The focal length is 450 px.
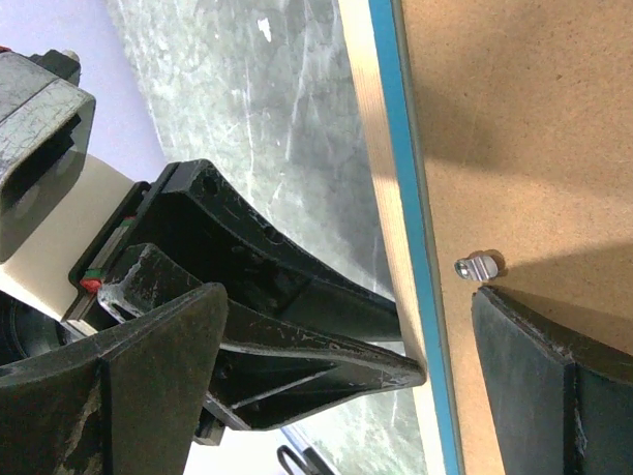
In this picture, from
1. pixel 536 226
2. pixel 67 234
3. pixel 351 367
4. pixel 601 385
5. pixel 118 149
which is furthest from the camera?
pixel 118 149

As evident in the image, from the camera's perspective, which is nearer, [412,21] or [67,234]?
[412,21]

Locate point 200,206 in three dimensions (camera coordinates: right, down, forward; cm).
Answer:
(-4.3, -1.2, 17.3)

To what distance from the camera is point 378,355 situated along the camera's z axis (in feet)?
0.58

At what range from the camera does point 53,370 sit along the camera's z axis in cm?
8.0

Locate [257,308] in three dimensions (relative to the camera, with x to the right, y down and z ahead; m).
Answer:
(-0.025, 0.031, 0.198)

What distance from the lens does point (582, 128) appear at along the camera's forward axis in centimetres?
9.4

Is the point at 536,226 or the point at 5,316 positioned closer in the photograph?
the point at 536,226

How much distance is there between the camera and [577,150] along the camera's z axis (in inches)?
3.82

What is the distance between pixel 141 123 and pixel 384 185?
1.405ft

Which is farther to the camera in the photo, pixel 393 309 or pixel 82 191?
pixel 393 309

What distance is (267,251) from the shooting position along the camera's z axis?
18.5 cm

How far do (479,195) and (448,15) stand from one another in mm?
50

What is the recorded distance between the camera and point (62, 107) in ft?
0.42

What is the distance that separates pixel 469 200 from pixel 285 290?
89 millimetres

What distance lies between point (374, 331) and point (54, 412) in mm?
144

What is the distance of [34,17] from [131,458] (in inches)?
19.51

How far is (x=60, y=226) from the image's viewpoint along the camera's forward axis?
0.16 meters

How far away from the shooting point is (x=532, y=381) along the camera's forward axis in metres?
0.09

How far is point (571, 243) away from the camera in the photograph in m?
0.11

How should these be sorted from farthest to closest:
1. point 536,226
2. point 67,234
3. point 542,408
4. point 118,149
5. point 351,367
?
point 118,149 > point 351,367 > point 67,234 > point 536,226 > point 542,408

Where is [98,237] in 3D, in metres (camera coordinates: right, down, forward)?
(-0.076, 0.000, 0.167)

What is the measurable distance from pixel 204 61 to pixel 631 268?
0.28 m
